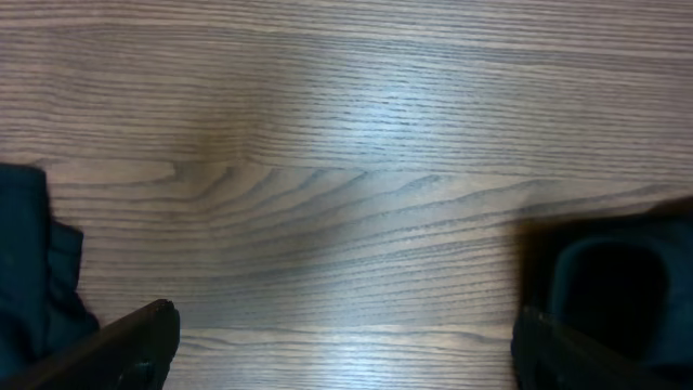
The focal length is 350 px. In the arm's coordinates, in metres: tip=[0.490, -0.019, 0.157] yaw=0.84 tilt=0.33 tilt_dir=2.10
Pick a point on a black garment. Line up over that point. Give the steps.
Black garment: at (47, 321)
Spot straight below the gripper: (324, 210)
Offset right in the image ≈ -0.187 m
Offset up in the image ≈ -0.071 m
Image right, in the arm's axes = (cos(yaw), sin(yaw)) = (cos(0.84), sin(0.84)) = (0.667, 0.745)
Image up, in the arm's axes = (-sin(yaw), cos(yaw)) = (-0.745, 0.667)
Move = offset right × image right + offset up × image up = -0.187 × (0.667, 0.745) + (-0.071) × (-0.745, 0.667) = (-0.072, -0.187) m
Goal = tip + move = (0.490, -0.019) + (-0.072, -0.187) = (0.418, -0.206) m
Length of the move = √((-0.072)² + (-0.187)²) = 0.200 m
Lined up to begin with (within 0.02 m)? 0.200 ≥ 0.02, so no
